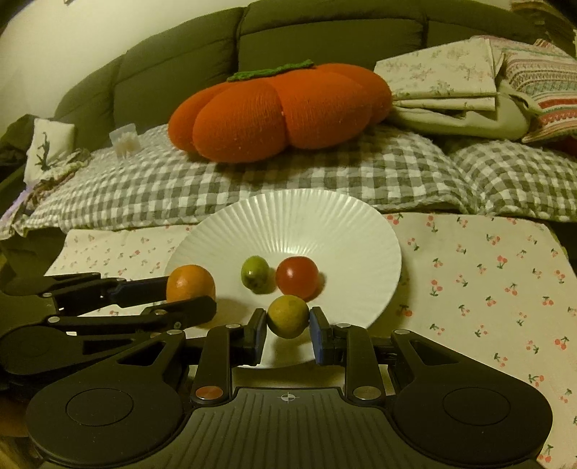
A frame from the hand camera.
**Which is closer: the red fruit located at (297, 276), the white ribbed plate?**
The red fruit is the nearer one.

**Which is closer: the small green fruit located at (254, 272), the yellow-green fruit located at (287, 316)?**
The yellow-green fruit is the nearer one.

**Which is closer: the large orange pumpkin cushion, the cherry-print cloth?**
The cherry-print cloth is the nearer one.

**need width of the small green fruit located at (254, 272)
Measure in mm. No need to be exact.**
Probably around 24 mm.

